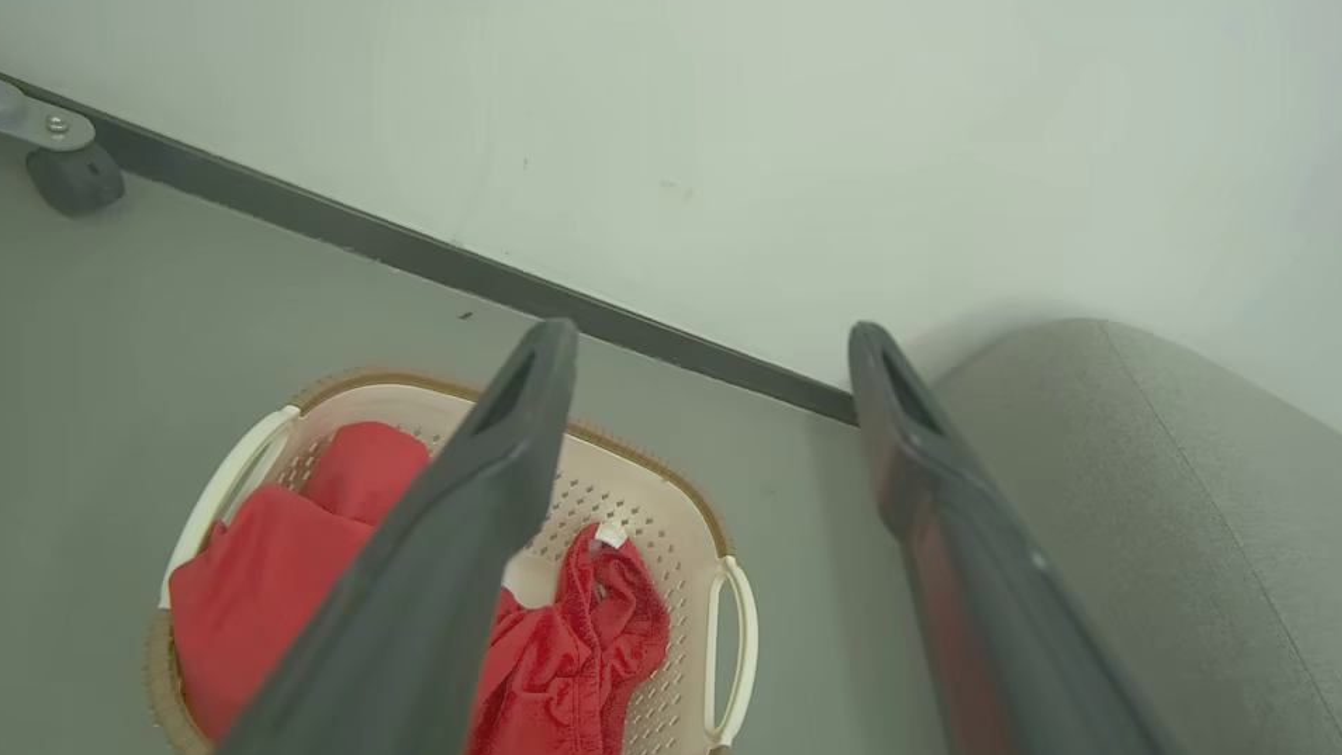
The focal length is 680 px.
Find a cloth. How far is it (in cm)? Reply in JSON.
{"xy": [256, 581], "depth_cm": 29.4}
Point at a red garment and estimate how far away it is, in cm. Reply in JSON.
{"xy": [574, 648], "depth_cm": 44.1}
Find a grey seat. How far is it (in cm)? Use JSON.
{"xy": [1287, 585], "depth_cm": 47.0}
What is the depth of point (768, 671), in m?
0.593
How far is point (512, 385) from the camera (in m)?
0.096
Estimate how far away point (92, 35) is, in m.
0.503
